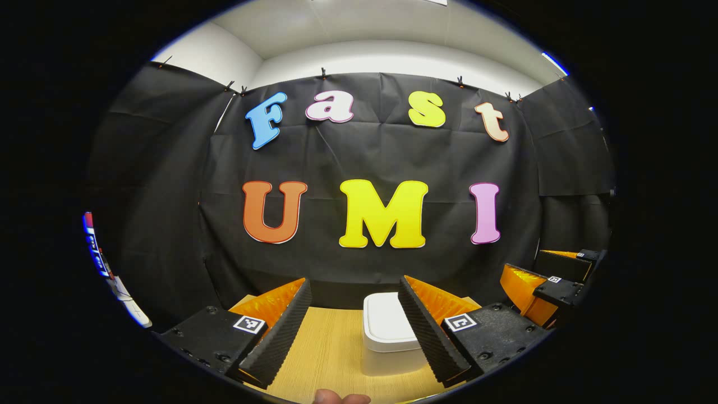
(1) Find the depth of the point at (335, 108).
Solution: 61.0 cm
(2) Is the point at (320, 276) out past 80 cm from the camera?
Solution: no
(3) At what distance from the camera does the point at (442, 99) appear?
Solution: 60.9 cm
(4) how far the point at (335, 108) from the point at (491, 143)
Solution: 70.1 cm
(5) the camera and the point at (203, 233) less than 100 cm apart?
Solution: yes
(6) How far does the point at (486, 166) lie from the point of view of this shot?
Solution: 59.4 cm
